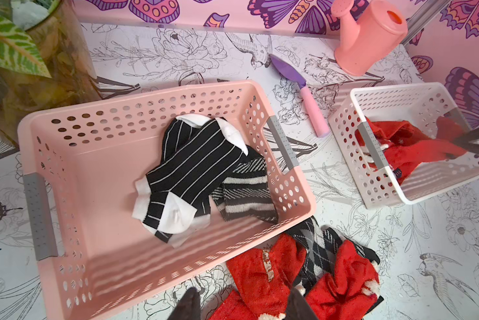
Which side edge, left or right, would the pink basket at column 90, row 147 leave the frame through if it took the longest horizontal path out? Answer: right
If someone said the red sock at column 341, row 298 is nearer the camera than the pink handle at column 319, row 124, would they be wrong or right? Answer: right
